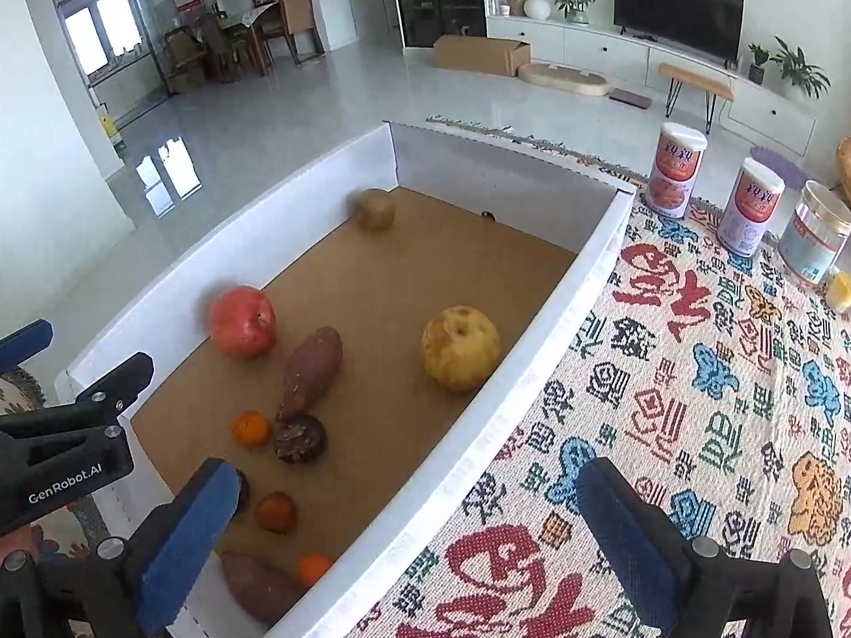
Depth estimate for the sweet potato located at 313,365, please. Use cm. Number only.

32.1

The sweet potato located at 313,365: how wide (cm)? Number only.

4.1

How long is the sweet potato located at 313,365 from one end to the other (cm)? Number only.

8.0

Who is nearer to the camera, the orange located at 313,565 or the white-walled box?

orange

